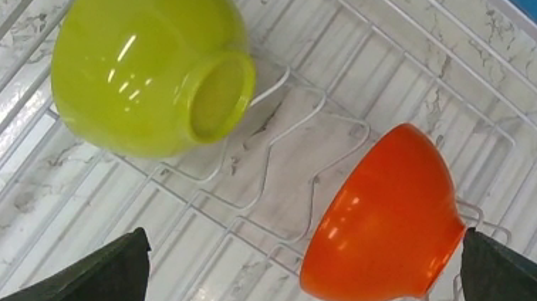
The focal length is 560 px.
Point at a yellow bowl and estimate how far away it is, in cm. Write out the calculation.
Location: (152, 73)
Edges: (53, 86), (244, 25)
Size in pixels = sqrt((244 - 53)^2 + (86 - 25)^2) = 201 px
True size ≈ 9.6 cm
Depth = focal length * true size / size in pixels = 560 * 9.6 / 201 = 26.7 cm
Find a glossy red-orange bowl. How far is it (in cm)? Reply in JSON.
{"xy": [389, 232], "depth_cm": 27.4}
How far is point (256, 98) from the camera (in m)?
0.38
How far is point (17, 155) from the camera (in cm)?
34.2
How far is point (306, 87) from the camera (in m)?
0.39
